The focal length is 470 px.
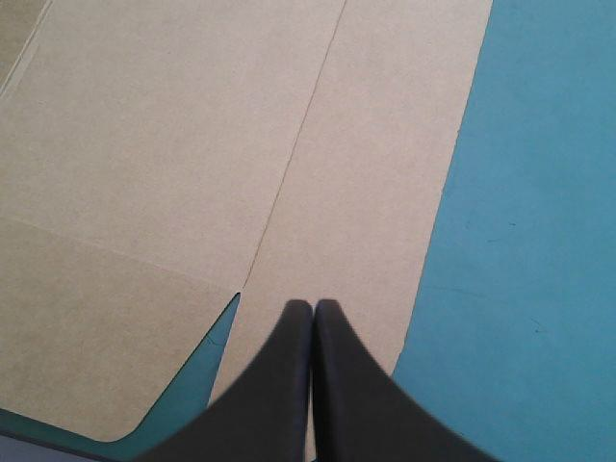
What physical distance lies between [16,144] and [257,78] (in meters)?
0.158

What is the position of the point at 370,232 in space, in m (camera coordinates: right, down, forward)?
(0.039, 0.015, 0.293)

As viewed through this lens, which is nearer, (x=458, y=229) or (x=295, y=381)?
(x=295, y=381)

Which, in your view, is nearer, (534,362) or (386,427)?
(386,427)

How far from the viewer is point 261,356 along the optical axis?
0.090m

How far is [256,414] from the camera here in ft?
0.233

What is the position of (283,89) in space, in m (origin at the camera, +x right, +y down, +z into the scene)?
(-0.015, -0.079, 0.317)

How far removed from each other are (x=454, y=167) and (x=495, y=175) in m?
0.026

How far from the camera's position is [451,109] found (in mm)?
315

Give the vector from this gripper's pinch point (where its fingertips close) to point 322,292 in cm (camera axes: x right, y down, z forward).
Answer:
(0.8, 1.8, 16.0)

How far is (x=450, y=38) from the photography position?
32.9 centimetres

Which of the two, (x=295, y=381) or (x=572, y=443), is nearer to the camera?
(x=295, y=381)

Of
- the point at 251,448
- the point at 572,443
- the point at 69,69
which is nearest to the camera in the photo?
the point at 251,448

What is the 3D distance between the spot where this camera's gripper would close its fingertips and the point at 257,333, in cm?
16.1

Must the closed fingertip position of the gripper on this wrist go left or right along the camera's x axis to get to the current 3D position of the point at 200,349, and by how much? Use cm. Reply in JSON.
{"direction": "left", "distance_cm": 6.2}

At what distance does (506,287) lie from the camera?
286 mm

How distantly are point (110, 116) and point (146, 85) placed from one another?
3.2 cm

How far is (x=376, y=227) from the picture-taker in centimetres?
29.4

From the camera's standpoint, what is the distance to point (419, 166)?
0.305 meters

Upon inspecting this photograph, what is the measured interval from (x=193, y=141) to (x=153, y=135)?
0.026 meters

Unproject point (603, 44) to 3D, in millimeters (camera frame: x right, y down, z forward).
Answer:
(203, -112, 329)

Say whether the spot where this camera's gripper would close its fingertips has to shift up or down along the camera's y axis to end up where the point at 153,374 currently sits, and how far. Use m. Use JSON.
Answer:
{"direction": "down", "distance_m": 0.061}

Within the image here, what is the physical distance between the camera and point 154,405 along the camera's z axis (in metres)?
0.265

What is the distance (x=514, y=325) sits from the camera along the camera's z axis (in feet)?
0.920

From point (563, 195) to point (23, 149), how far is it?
341 millimetres

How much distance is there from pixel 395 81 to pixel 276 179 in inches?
4.13

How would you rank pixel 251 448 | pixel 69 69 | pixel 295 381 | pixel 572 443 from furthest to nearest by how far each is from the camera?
1. pixel 69 69
2. pixel 572 443
3. pixel 295 381
4. pixel 251 448
